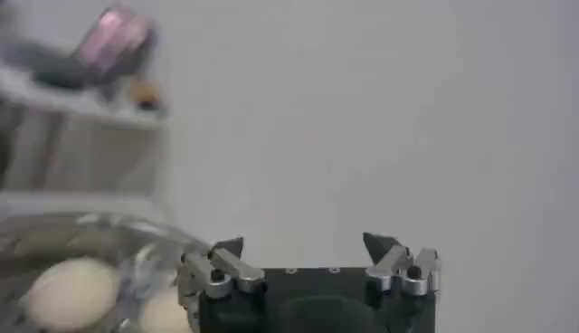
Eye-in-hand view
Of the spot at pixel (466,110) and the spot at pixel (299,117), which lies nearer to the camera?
spot at pixel (466,110)
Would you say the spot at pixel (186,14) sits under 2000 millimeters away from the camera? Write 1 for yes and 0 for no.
1
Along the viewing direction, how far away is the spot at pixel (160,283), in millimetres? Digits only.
345
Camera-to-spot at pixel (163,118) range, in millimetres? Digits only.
862
